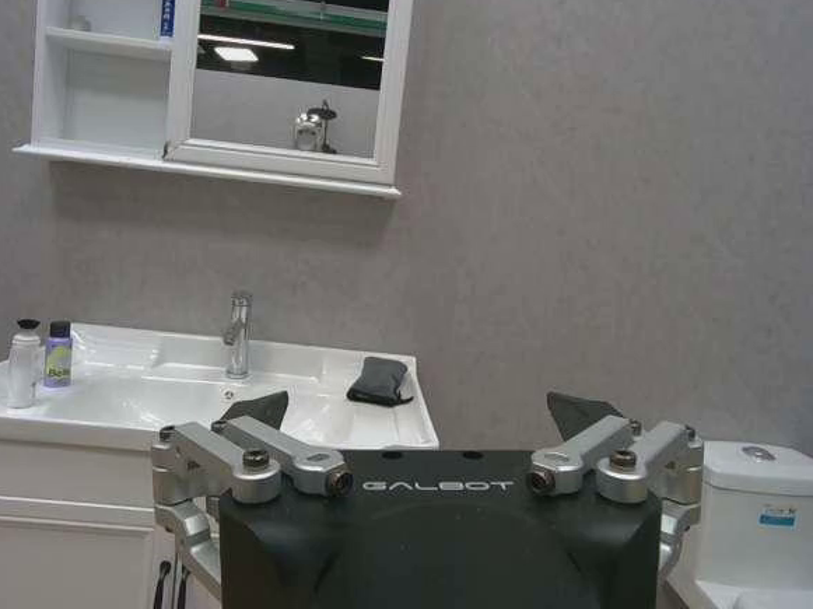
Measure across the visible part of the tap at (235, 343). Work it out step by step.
True size ≈ 19.6 cm
Endpoints: (234, 378), (238, 291)
Apparent size = √((238 - 234)² + (378 - 291)²) = 87 px
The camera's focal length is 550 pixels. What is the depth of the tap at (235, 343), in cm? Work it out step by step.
Depth = focal length × true size / apparent size = 550 × 19.6 / 87 = 123.9 cm
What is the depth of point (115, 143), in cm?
119.9
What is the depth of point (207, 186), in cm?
121.8
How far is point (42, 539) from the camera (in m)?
0.83
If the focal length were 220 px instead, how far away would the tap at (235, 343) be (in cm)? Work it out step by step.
Depth = focal length × true size / apparent size = 220 × 19.6 / 87 = 49.6 cm
